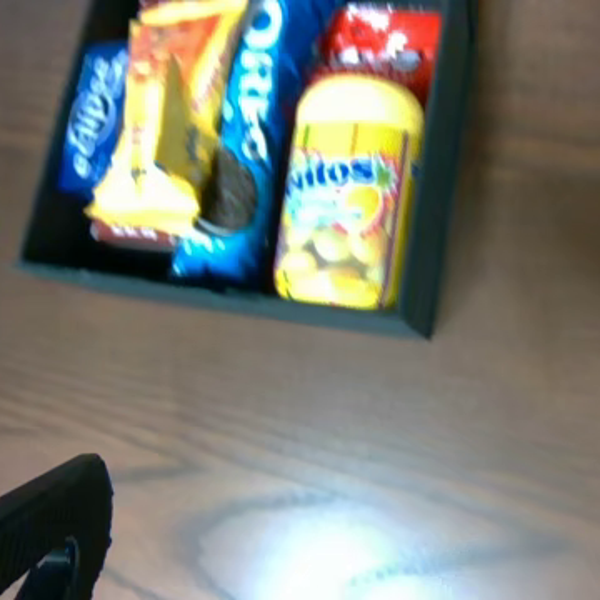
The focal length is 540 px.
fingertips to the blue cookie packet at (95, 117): 13.6 cm left; 4.2 cm up; 20.8 cm forward
